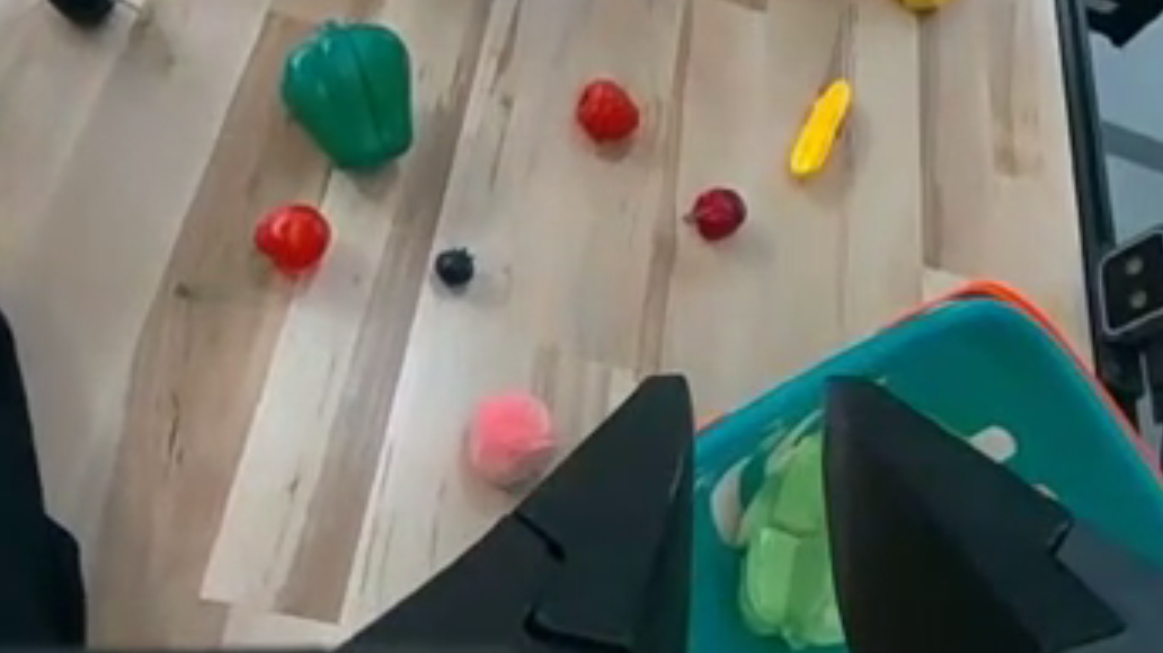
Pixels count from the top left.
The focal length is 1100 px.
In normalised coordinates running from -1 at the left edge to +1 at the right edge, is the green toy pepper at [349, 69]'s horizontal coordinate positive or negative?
negative
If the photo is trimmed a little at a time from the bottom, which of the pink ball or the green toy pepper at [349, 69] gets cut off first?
the pink ball
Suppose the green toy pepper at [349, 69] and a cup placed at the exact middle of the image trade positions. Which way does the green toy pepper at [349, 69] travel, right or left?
right
